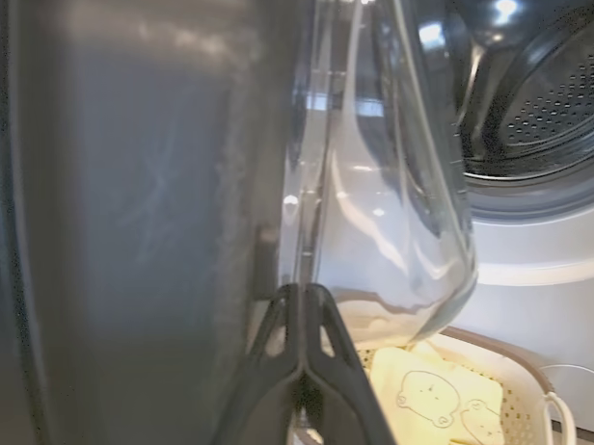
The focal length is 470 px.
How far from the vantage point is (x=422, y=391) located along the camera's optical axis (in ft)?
1.834

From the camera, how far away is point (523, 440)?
52.2 centimetres

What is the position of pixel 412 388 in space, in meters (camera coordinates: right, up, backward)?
(0.138, -0.201, -0.563)

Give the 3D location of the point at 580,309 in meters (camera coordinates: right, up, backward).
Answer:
(0.324, -0.101, -0.529)

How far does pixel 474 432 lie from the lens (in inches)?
20.51

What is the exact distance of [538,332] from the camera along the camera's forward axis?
0.565 meters

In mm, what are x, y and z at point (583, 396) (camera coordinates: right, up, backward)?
(372, -227, -596)

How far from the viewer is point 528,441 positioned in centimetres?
51.6

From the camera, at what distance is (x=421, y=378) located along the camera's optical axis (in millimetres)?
570

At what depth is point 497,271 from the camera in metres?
0.553

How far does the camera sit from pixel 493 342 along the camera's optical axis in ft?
1.941

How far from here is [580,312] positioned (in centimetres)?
52.9
